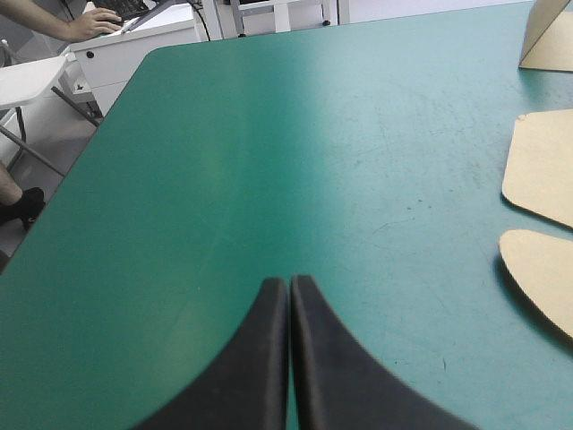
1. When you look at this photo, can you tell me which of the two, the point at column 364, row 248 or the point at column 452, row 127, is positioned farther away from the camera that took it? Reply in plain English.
Between the point at column 364, row 248 and the point at column 452, row 127, the one lying at greater depth is the point at column 452, row 127.
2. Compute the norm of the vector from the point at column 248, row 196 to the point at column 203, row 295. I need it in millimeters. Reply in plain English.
The distance of the point at column 248, row 196 from the point at column 203, row 295 is about 116 mm.
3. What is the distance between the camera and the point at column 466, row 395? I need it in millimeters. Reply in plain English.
Looking through the camera, the point at column 466, row 395 is about 261 mm away.
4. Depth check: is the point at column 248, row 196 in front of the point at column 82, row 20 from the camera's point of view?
Yes
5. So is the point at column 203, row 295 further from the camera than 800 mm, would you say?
No
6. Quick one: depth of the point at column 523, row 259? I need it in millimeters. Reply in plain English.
The z-distance from the camera to the point at column 523, row 259 is 323 mm.
